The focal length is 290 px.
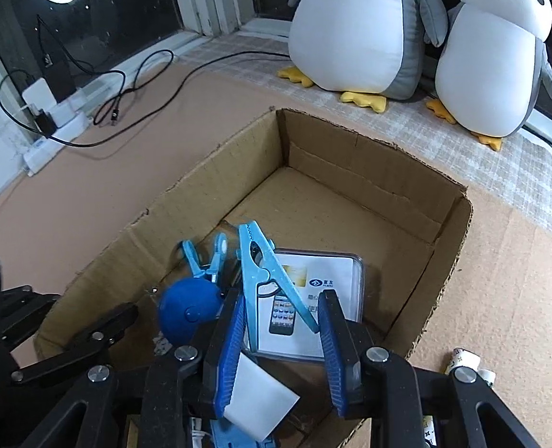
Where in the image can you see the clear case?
[318,301]

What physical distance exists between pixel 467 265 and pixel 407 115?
7.76 inches

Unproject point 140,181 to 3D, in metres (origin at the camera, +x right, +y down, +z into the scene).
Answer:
(-0.145, -0.045, 0.289)

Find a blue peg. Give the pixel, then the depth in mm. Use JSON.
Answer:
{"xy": [262, 273], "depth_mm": 124}

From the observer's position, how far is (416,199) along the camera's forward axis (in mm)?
194

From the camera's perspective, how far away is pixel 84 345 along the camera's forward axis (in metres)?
0.136

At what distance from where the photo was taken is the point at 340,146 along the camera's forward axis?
0.214 metres

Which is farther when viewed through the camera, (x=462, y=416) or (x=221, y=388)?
(x=221, y=388)

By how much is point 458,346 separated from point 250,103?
33.7 cm

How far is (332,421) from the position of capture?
0.134 meters

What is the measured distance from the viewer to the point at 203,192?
21.2 cm

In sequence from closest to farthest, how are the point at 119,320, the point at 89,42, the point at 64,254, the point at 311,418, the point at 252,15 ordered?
the point at 311,418, the point at 119,320, the point at 64,254, the point at 89,42, the point at 252,15

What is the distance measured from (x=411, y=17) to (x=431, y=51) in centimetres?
5.7

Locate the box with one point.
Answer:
[447,235]

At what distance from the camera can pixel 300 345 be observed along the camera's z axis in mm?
154

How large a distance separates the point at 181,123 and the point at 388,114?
25.0 centimetres

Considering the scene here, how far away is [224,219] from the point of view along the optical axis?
0.239 metres

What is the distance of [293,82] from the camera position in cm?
36.5

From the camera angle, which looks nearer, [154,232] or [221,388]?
[221,388]

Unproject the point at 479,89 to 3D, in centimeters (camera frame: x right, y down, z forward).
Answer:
(21.0, -14.0, 22.8)
